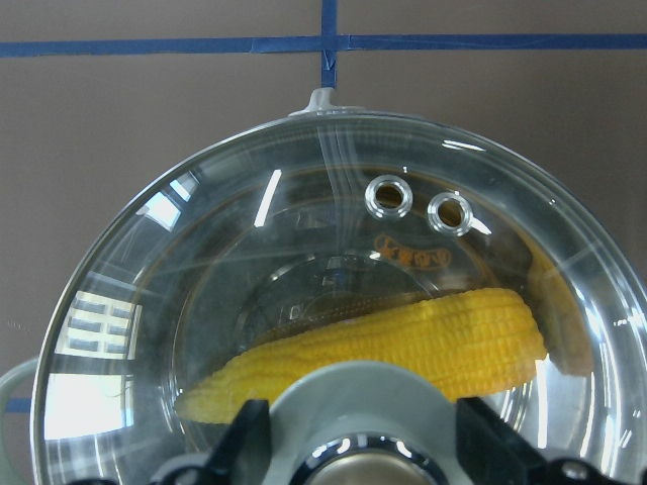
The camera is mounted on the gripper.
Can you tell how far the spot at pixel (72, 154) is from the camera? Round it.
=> Around 31 centimetres
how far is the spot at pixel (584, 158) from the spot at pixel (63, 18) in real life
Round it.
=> Around 35 centimetres
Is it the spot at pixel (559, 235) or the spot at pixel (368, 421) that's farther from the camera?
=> The spot at pixel (559, 235)
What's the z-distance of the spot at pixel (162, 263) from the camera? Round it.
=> Around 20 centimetres
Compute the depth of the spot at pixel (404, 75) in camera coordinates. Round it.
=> Around 30 centimetres
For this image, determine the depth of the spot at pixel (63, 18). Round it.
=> Around 30 centimetres
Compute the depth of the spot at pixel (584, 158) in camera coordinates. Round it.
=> Around 30 centimetres
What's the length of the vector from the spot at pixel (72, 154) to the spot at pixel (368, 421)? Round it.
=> Around 27 centimetres
